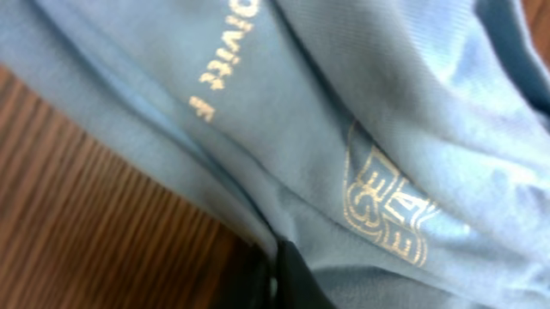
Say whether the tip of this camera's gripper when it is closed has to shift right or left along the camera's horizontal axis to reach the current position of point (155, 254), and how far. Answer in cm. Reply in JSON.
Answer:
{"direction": "left", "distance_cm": 3.9}

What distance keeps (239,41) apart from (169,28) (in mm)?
21

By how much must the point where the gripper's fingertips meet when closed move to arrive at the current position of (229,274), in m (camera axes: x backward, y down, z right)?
(-0.003, 0.008, -0.015)

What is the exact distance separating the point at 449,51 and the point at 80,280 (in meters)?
0.15

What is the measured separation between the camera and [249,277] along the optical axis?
66 mm

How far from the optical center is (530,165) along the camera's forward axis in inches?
4.23

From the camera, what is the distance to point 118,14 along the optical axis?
81mm

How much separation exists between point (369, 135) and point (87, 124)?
9.4 cm

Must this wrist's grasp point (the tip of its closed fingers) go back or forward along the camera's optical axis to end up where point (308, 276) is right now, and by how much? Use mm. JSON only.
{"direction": "back", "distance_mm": 29}

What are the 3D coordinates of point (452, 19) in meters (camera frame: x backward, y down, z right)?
(-0.096, -0.047, 0.063)

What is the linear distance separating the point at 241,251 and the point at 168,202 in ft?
0.10

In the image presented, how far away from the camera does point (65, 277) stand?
0.288 feet

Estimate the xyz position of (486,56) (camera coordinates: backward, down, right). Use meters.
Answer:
(-0.101, -0.036, 0.079)

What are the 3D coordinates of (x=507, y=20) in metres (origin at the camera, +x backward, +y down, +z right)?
(-0.103, -0.050, 0.088)

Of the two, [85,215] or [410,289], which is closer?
[85,215]

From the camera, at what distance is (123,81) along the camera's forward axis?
8.7 centimetres

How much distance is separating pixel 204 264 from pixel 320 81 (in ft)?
0.25

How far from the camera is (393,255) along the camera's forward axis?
0.340 ft

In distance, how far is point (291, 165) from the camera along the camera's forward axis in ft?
0.31

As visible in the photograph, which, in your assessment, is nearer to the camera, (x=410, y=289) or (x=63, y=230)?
(x=63, y=230)

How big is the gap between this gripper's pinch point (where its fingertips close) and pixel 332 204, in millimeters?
27

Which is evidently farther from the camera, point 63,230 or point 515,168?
point 515,168

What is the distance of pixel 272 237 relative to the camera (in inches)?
3.80

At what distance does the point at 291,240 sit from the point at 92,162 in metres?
0.07

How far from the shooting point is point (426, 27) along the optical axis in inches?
3.76
